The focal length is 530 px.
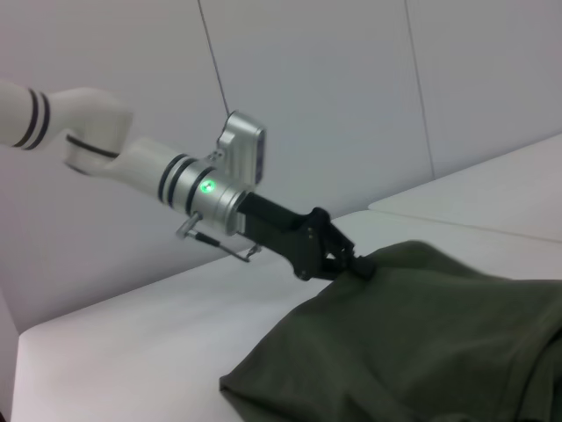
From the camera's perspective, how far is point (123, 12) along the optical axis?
80.2cm

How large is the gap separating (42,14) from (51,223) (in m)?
0.297

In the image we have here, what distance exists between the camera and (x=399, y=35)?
100.6 centimetres

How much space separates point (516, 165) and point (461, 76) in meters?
0.210

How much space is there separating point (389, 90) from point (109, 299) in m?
0.622

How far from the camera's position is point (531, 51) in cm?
114.1

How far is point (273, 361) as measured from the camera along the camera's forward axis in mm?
455

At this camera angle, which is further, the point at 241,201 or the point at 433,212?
the point at 433,212

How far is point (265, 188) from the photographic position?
3.034ft

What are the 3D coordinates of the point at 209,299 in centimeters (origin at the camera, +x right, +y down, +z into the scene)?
(-10.1, 11.5, 70.4)

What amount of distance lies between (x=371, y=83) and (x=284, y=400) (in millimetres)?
717

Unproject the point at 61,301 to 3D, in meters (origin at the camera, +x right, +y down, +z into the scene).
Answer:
(-0.335, 0.133, 0.799)

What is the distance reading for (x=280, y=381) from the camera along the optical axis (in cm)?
43.0

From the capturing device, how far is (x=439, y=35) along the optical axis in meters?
1.043

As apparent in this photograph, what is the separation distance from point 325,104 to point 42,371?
619 millimetres

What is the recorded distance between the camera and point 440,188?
3.269ft

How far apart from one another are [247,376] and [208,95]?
534 mm

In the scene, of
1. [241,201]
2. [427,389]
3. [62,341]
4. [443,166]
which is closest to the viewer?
[427,389]

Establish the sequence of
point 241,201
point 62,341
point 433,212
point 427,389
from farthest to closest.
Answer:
1. point 433,212
2. point 62,341
3. point 241,201
4. point 427,389

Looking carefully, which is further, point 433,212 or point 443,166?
point 443,166

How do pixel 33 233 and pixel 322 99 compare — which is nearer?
pixel 33 233

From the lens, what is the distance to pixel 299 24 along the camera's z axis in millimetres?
920

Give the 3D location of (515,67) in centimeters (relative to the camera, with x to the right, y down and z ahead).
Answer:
(48.1, -30.4, 112.9)
